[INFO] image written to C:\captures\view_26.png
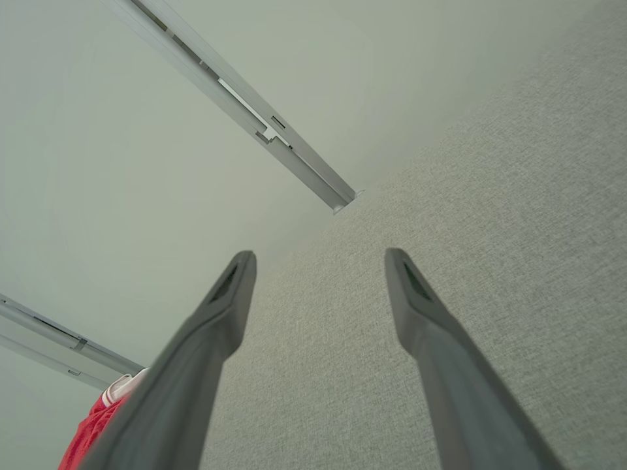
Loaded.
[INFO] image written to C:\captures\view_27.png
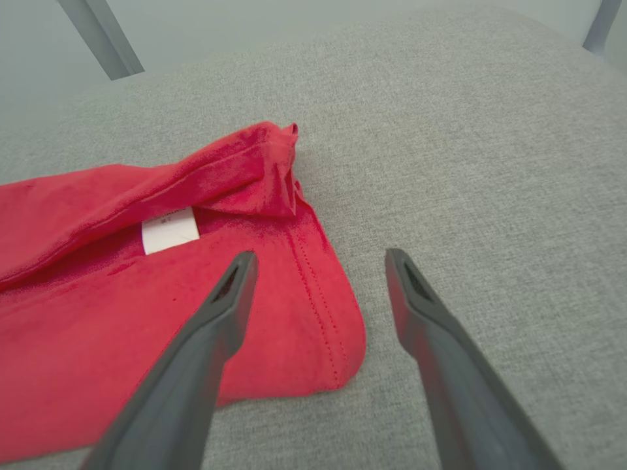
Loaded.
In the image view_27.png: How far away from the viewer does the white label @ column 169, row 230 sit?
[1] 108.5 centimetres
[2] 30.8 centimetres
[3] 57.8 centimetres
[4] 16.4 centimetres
4

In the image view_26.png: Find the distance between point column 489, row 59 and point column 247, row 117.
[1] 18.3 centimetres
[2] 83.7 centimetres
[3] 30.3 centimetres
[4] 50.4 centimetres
4

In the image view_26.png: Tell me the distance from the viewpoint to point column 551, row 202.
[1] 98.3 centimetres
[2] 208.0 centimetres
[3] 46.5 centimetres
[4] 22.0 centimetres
4

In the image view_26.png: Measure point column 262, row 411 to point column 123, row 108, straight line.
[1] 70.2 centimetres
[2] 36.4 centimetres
1

